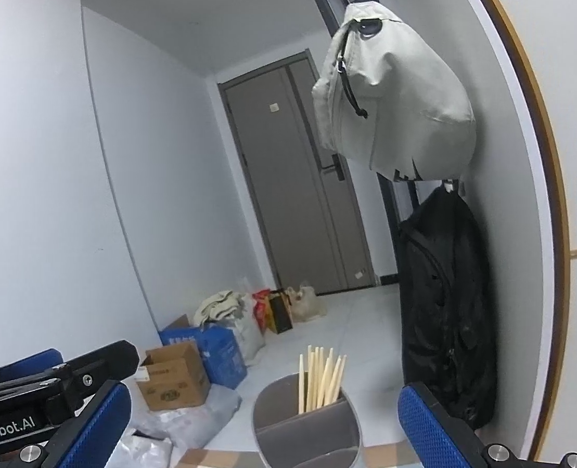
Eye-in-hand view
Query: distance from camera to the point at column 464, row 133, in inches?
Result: 13.5 inches
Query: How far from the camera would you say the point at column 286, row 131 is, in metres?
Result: 2.583 metres
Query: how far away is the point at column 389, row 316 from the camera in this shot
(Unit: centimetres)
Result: 186.3 centimetres
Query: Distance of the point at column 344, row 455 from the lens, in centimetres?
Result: 26.5 centimetres
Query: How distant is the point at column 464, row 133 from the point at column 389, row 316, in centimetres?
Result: 169.5 centimetres
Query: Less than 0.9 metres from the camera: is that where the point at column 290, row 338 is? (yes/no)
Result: no
